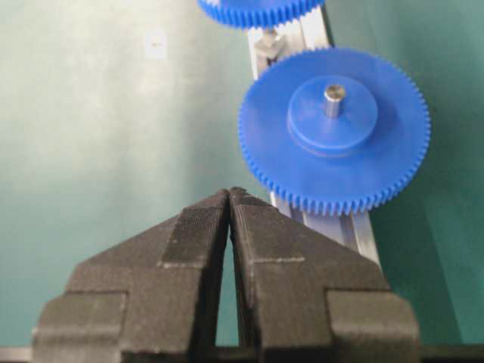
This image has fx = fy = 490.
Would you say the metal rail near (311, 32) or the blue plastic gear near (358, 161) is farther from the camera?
The metal rail
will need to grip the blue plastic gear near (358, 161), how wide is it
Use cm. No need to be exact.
About 12 cm
